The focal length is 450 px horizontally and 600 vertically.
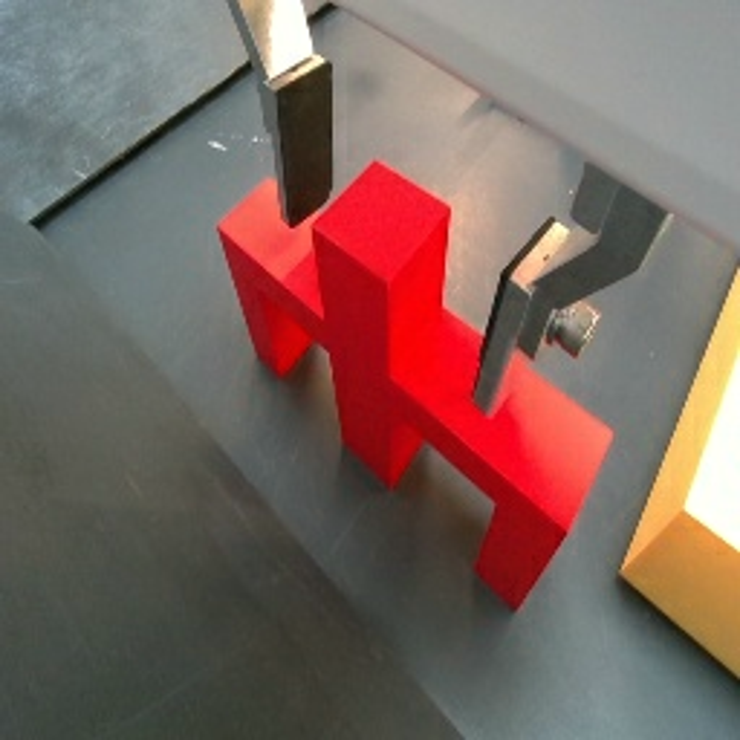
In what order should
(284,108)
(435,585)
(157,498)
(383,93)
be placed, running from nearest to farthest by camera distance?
1. (284,108)
2. (157,498)
3. (435,585)
4. (383,93)

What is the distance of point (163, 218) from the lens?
29.5cm

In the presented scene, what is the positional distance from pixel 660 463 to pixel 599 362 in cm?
4.5

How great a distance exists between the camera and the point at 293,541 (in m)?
0.19

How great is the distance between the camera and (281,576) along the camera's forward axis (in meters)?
0.16

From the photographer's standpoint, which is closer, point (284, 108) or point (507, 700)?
point (284, 108)

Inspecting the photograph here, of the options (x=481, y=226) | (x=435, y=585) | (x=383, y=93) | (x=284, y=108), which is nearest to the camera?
(x=284, y=108)

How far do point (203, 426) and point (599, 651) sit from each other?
0.612 ft

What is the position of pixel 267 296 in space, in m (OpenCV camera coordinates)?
(-0.039, -0.024, 0.188)

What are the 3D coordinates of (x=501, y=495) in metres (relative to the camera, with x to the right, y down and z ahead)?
(0.043, 0.028, 0.138)

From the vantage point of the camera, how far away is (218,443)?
0.22m

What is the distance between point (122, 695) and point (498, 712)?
12.6cm

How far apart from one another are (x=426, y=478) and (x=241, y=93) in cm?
28.2

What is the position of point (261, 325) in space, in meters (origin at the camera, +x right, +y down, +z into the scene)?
(-0.047, -0.017, 0.214)

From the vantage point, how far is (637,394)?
0.22 m

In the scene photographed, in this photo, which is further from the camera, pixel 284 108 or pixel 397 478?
pixel 397 478

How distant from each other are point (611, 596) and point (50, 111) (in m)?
0.38

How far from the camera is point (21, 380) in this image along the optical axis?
0.17m

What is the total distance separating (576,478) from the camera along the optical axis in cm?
13.0

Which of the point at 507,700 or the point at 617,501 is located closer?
the point at 507,700

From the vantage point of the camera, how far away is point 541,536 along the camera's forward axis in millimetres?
134

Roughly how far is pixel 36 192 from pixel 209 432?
191mm

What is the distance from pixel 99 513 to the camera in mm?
142
